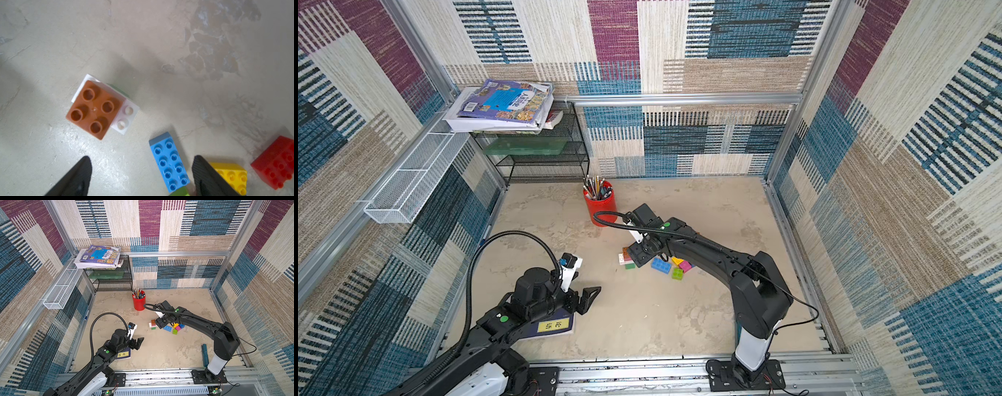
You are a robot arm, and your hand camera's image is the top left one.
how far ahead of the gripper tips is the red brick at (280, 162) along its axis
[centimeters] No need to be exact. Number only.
6
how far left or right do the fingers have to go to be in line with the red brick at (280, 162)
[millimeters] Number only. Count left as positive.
-189
